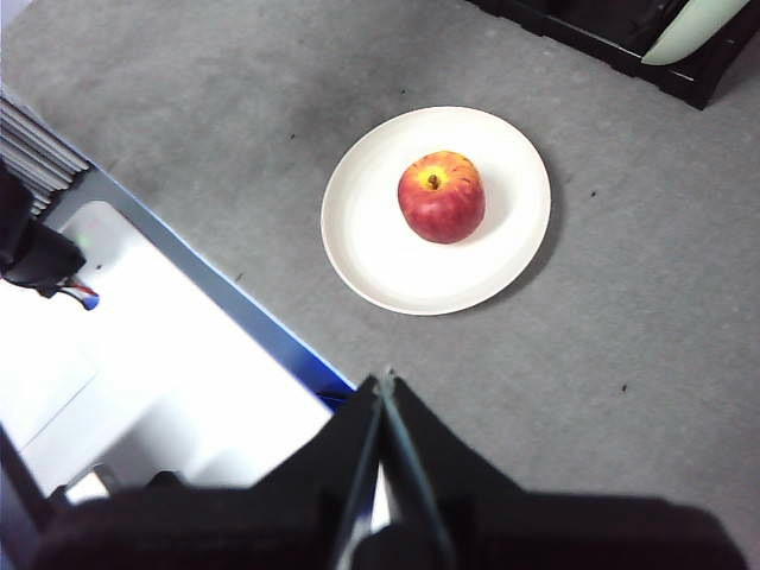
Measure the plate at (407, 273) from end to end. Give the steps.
True span ≈ 20.0 cm
Opposite edges: (322, 210), (549, 210)
Span in the image = 549 − 322 = 227 px
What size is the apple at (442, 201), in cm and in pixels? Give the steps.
True span ≈ 7.5 cm
Opposite edges: (427, 154), (456, 241)
Span in the image = √((456 − 427)² + (241 − 154)²) = 92 px
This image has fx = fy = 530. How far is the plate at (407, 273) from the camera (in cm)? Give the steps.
Distance from the camera = focal length × true span ÷ span in the image = 530 × 20.0 ÷ 227 = 46.7 cm
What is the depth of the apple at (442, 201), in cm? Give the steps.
Distance from the camera = focal length × true span ÷ span in the image = 530 × 7.5 ÷ 92 = 43.2 cm
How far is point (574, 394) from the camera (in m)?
0.41
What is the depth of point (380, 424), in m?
0.11
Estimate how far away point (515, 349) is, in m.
0.43
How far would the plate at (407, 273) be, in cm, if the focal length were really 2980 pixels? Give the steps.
Distance from the camera = focal length × true span ÷ span in the image = 2980 × 20.0 ÷ 227 = 262.6 cm
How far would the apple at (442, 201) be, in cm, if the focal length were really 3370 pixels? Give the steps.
Distance from the camera = focal length × true span ÷ span in the image = 3370 × 7.5 ÷ 92 = 274.7 cm
